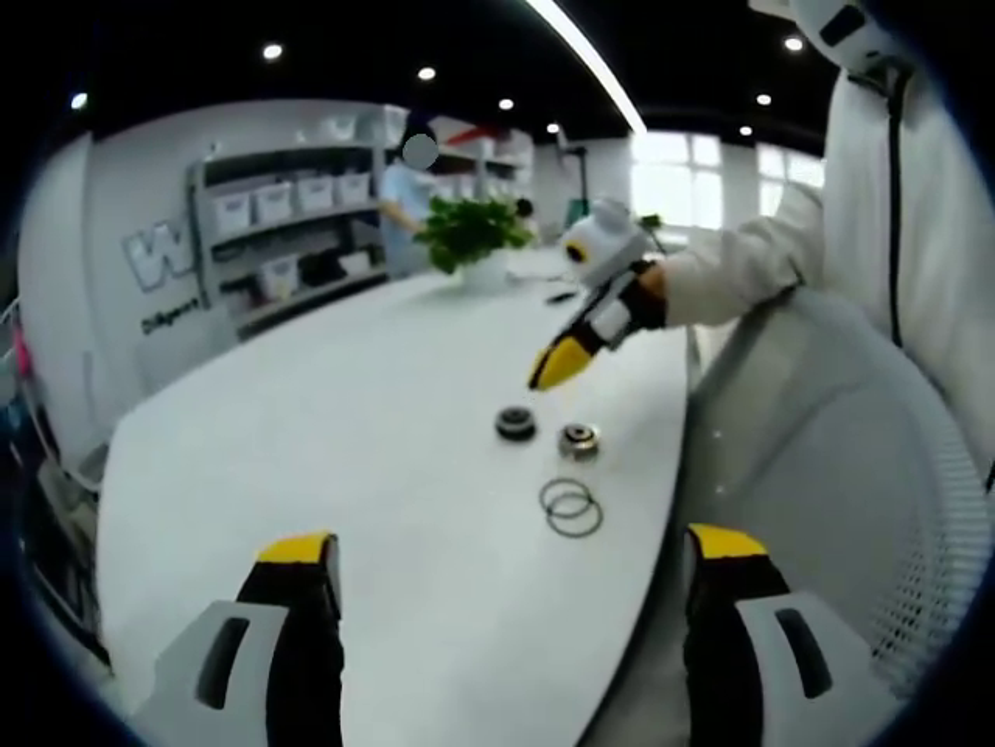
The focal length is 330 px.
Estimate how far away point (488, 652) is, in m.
0.152
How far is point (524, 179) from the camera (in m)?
4.111
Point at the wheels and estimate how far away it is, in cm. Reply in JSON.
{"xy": [515, 422], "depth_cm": 33.8}
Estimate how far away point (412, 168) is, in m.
1.526
